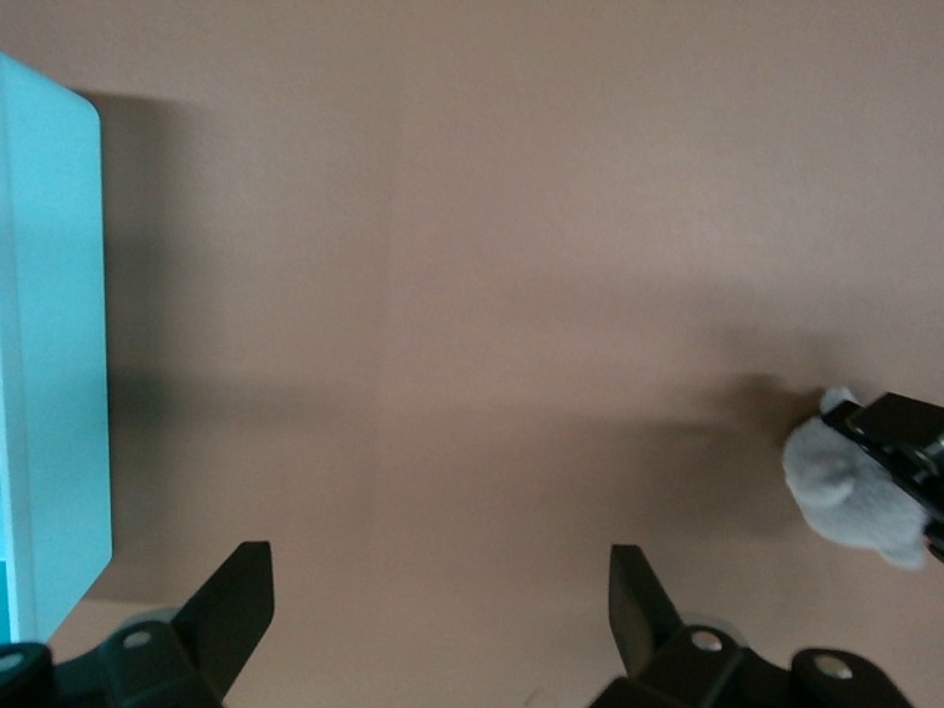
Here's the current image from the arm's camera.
Would moving the gripper 80 millimeters in its pointing direction leave it still before the plush at [856, 494]?
(1) No
(2) Yes
(2)
Say whether the plush at [856, 494] is left of the gripper.
(1) No
(2) Yes
(1)
